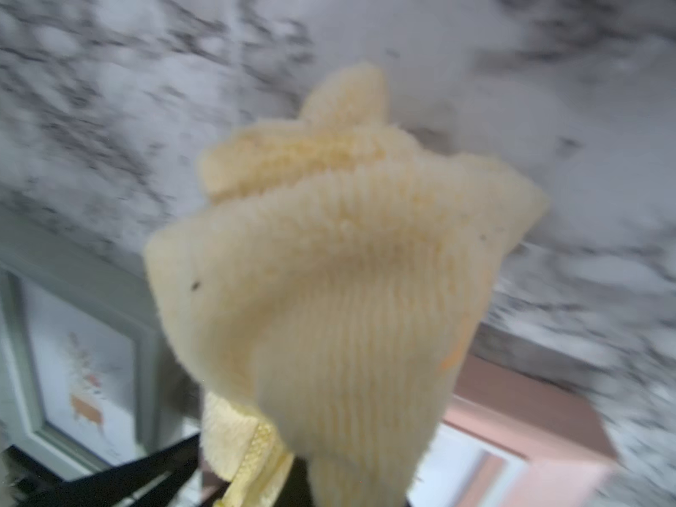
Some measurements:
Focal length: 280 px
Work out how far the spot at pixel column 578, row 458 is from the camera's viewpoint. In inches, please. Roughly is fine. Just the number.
4

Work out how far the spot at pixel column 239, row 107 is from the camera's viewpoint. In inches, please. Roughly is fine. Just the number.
4

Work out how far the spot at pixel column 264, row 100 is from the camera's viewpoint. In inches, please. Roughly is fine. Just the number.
4

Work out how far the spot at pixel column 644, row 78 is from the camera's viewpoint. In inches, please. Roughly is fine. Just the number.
3

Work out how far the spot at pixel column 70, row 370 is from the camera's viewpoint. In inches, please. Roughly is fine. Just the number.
8

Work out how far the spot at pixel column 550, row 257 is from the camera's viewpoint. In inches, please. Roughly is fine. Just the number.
4

